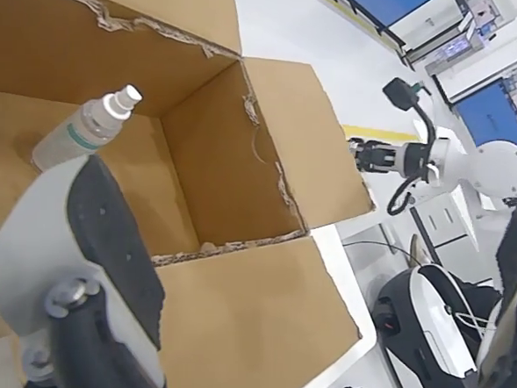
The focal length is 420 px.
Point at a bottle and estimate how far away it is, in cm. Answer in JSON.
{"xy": [91, 132], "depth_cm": 36.6}
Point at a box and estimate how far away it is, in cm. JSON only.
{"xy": [35, 3], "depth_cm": 31.9}
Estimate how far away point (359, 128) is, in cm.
309.9
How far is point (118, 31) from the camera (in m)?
0.380
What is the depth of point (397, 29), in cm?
511.0
